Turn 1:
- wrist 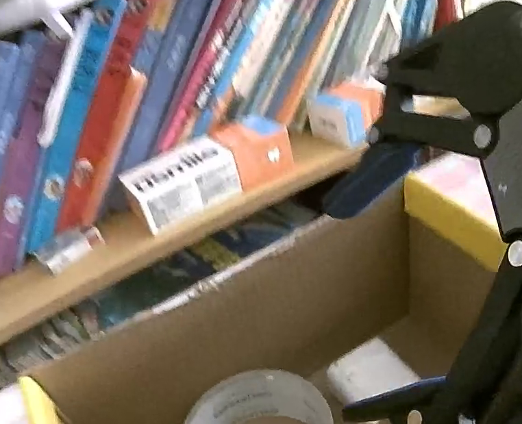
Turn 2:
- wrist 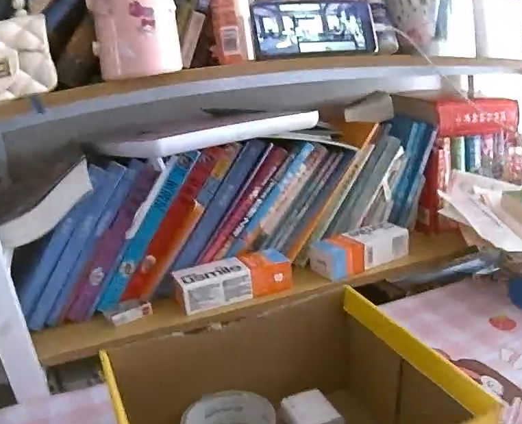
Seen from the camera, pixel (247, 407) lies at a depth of 17.5 inches.
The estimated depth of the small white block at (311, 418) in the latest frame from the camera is 16.8 inches.
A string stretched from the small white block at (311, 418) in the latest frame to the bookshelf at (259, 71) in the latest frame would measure 14.8 inches.
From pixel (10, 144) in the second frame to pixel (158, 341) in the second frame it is 18.3 inches.
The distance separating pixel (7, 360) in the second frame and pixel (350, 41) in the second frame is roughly 21.8 inches.
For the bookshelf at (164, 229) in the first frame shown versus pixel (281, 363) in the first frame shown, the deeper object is the bookshelf at (164, 229) in the first frame shown.
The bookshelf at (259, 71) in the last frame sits 22.6 inches from the camera.
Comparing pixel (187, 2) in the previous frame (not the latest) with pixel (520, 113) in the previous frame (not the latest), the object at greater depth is pixel (187, 2) in the previous frame (not the latest).
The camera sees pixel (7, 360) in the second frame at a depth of 19.5 inches.
